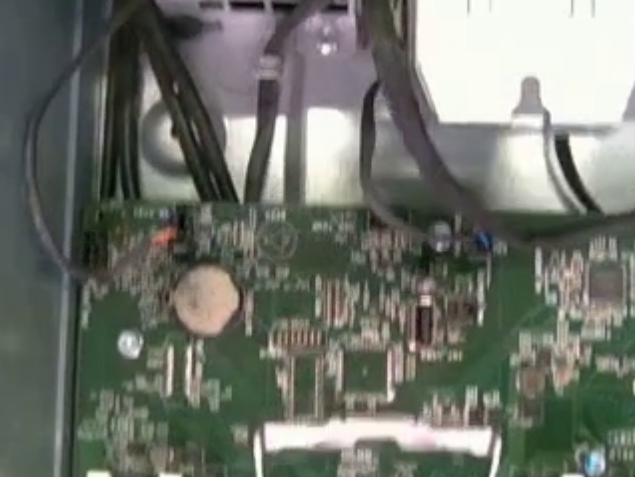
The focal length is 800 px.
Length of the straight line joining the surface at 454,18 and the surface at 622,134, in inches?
Just about 5 in.

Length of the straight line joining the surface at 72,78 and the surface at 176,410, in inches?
Just about 4 in.

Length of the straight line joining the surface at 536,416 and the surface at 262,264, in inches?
Just about 4 in.

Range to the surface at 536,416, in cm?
Depth: 24 cm.

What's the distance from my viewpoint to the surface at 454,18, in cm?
The surface at 454,18 sits about 17 cm away.

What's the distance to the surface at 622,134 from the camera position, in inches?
The depth is 10 in.

